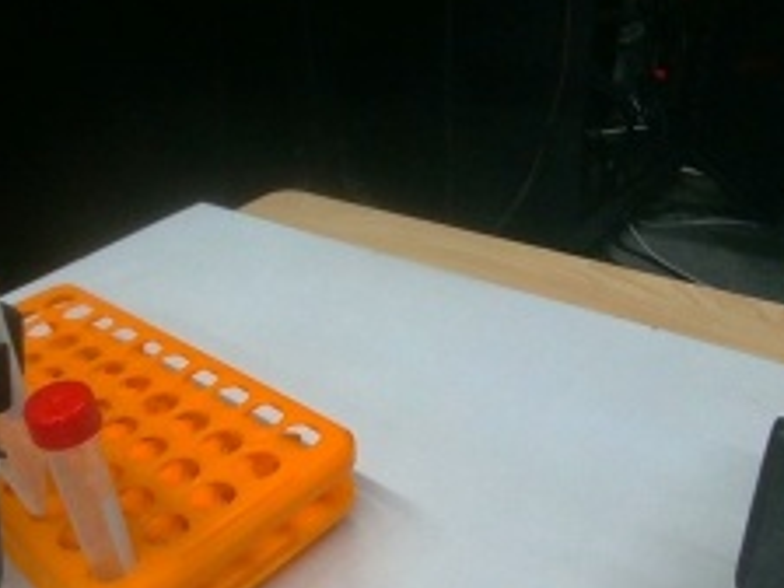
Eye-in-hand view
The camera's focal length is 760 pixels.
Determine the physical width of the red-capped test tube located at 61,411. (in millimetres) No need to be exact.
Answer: 16 mm
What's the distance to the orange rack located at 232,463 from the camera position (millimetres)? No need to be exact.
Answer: 301 mm
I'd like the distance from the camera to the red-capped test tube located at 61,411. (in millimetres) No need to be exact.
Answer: 215 mm
